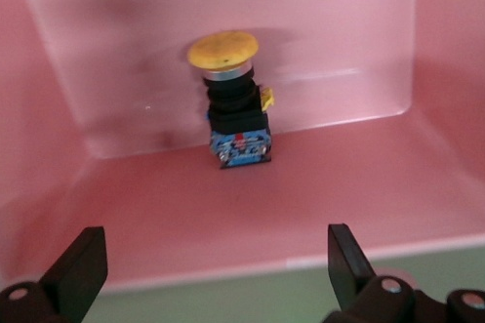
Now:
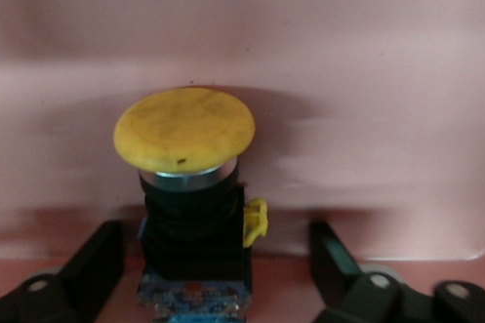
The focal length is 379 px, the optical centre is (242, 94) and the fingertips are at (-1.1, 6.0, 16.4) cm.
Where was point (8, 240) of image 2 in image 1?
[124, 136]
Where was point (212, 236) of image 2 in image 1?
[246, 110]
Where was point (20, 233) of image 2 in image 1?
[132, 133]
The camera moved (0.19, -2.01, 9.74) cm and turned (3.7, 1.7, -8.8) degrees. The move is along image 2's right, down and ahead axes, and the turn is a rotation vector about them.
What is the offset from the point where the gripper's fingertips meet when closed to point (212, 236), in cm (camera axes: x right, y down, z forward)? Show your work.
In image 1: (246, 110)
Lens distortion: small
Corrected for the turn = (246, 110) rotated by (-3.7, -1.7, 8.8) degrees = (230, 134)
Parallax in y = 134 - 236 = -102 px
Pixels from centre = 134 - 94 = 40 px
Depth = (focal length × move down - pixels from centre × move ahead) / parallax = (379 × (-2.01) - 40 × 9.74) / (-102) = (-761.79 - 389.6) / (-102) = -1151.39 / (-102) = 11.3 cm
Right of the camera = (x - centre x) × depth / focal length = (212 - 242) × 11.3 / 379 = -0.9 cm
Down from the camera = (y - centre y) × depth / focal length = (236 - 94) × 11.3 / 379 = 4.2 cm
Offset = (right, down, depth) - fingertips = (-0.9, 4.2, 11.3) - (-1.1, 6.0, 16.4) = (0.2, -1.8, -5.1) cm
Would closing now pinch that exact spot? no
